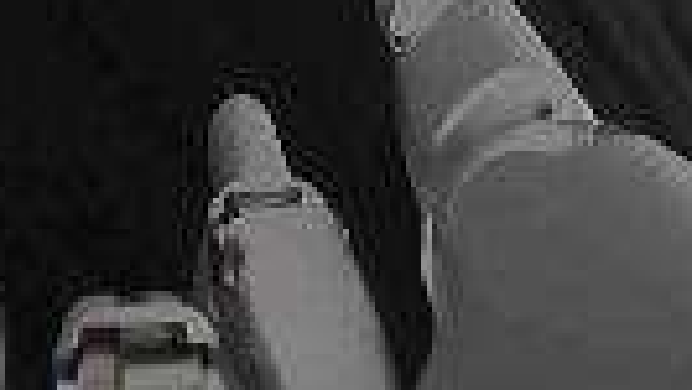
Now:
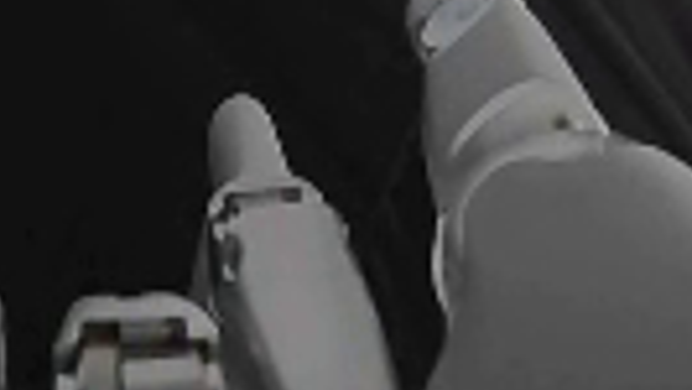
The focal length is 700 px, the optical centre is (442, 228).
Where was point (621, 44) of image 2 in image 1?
[603, 20]
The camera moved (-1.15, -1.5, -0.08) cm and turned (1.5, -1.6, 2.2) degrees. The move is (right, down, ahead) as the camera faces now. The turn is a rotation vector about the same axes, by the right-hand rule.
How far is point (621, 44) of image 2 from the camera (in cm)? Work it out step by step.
Match in image 1: (603, 20)
Lens distortion: too large to triangulate
Estimated depth ≈ 125.9 cm
